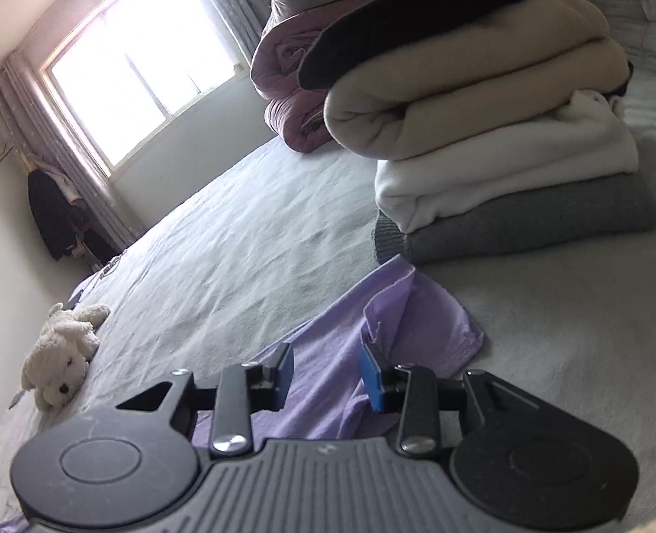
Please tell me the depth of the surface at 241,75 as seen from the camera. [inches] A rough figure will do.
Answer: 77 inches
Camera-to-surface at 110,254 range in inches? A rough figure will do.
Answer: 88 inches
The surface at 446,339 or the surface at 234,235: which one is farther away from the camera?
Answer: the surface at 234,235
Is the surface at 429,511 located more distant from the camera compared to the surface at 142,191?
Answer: no
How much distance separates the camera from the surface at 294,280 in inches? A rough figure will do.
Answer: 11 inches
